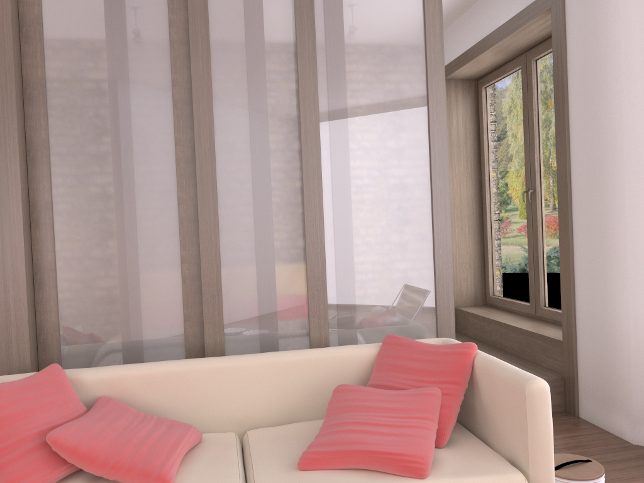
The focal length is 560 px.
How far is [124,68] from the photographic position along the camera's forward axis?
2798mm

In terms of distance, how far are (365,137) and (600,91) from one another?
1561 mm

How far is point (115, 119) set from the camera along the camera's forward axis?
2.79 meters

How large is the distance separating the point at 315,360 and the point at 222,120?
129cm

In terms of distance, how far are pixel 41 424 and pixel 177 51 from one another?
1.84 metres

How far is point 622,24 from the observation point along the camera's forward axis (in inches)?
125

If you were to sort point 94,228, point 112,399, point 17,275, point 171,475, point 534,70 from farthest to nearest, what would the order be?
point 534,70, point 94,228, point 17,275, point 112,399, point 171,475

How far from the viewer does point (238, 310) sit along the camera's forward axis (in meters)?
2.88

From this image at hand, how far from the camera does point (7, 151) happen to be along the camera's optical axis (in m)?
2.59

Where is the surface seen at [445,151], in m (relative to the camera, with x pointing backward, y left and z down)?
(-3.01, -0.67, -0.48)

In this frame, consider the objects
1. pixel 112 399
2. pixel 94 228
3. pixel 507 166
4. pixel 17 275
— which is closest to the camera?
pixel 112 399

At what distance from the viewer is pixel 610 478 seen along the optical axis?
283 cm

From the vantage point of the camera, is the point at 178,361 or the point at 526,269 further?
the point at 526,269

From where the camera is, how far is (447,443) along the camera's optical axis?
228 centimetres

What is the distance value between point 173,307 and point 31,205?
84cm

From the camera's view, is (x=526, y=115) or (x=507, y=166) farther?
(x=507, y=166)

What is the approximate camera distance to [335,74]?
2903 mm

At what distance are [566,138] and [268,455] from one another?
279 cm

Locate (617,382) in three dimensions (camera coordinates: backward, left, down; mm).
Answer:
(-3350, -1773, 844)

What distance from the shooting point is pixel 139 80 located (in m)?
2.81

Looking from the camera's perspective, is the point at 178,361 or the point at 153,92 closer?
the point at 178,361

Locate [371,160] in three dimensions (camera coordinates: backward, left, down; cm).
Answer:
(-295, -26, -43)

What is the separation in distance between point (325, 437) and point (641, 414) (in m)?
2.12
